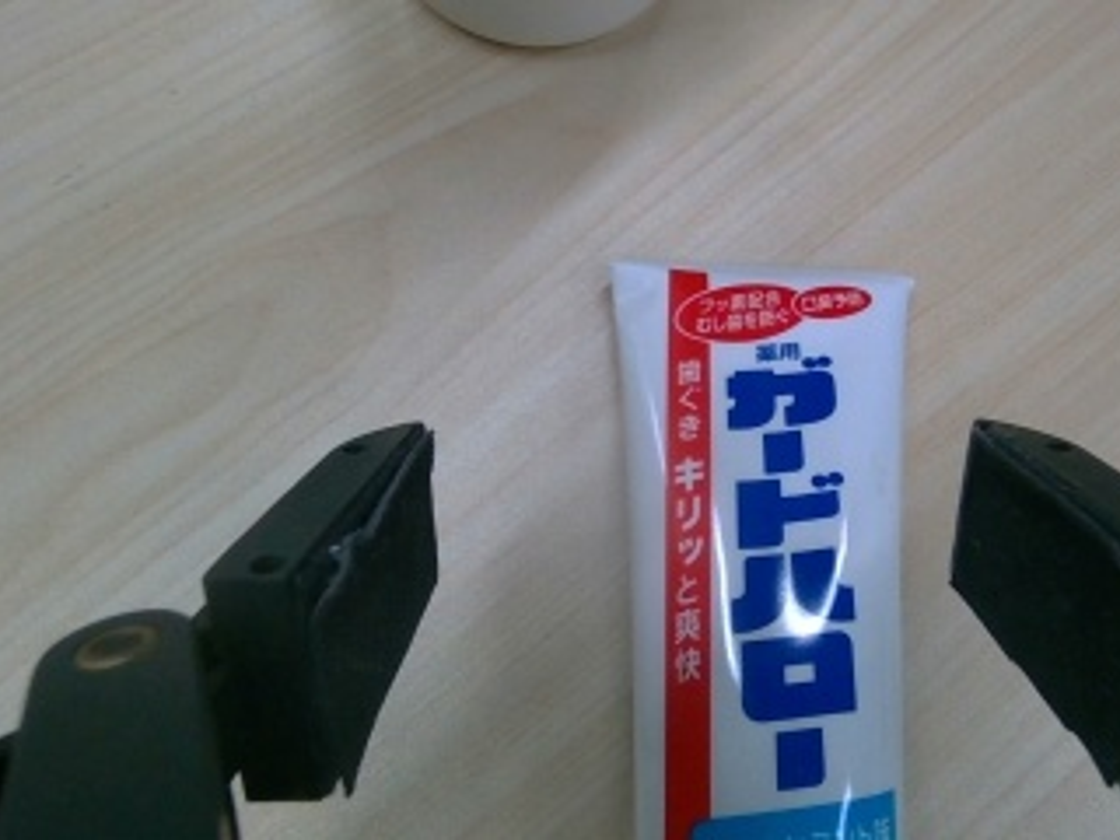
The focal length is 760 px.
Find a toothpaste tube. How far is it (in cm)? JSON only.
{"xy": [761, 348], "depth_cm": 14.1}
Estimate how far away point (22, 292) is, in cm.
15.3
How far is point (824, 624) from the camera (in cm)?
11.9
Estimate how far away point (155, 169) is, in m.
0.161
